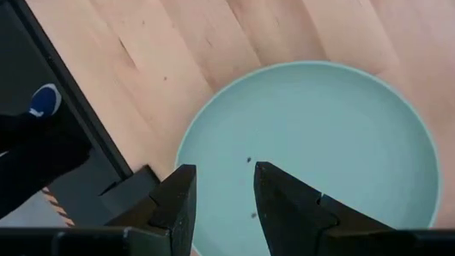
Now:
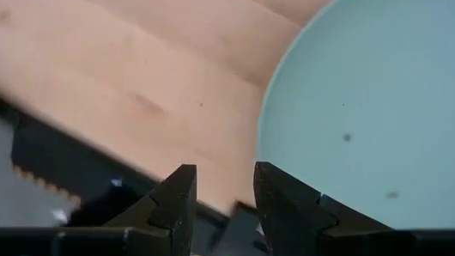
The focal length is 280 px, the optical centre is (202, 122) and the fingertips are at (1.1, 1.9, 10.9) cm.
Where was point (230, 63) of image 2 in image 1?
[202, 62]
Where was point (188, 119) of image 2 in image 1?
[149, 84]
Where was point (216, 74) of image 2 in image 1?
[189, 63]
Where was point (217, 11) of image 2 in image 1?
[215, 21]
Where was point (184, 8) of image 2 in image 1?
[195, 3]
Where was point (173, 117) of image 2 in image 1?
[140, 76]
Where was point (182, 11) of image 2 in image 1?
[192, 4]
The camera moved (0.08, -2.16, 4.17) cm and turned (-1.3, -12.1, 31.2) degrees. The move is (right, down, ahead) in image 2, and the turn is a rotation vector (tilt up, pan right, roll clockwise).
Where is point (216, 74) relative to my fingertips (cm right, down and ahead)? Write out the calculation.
Match in image 1: (189, 63)
Lens distortion: small
Corrected for the turn = (189, 63) rotated by (1.3, 12.1, -31.2) degrees = (215, 56)
Shift in y = 56 - 74 = -18 px
Pixels from centre = 56 - 122 = -66 px
Depth = (focal length * move down - pixels from centre * move ahead) / shift = (280 * (-2.16) - (-66) * 4.17) / (-18) = (-604.8 - (-275.22)) / (-18) = -329.58 / (-18) = 18.3 cm
Right of the camera = (x - centre x) * depth / focal length = (216 - 202) * 18.3 / 280 = 0.9 cm
Down from the camera = (y - centre y) * depth / focal length = (74 - 122) * 18.3 / 280 = -3.1 cm
Offset = (right, down, depth) - fingertips = (0.9, -3.1, 18.3) - (1.1, 1.9, 10.9) = (-0.2, -5.0, 7.4) cm
Is that point where the fingertips would close? no
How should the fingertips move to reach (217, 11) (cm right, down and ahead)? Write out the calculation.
Match in image 1: (215, 21)
Lens distortion: small
Corrected for the turn = (215, 21) rotated by (1.3, 12.1, -31.2) degrees = (215, 5)
Shift in y = 5 - 11 = -6 px, too small to triangulate
Depth ~ 17.2 cm
Right of the camera = (x - centre x) * depth / focal length = (217 - 202) * 17.2 / 280 = 0.9 cm
Down from the camera = (y - centre y) * depth / focal length = (11 - 122) * 17.2 / 280 = -6.8 cm
Offset = (right, down, depth) - fingertips = (0.9, -6.8, 17.2) - (1.1, 1.9, 10.9) = (-0.2, -8.7, 6.3) cm
Is that point where the fingertips would close? no
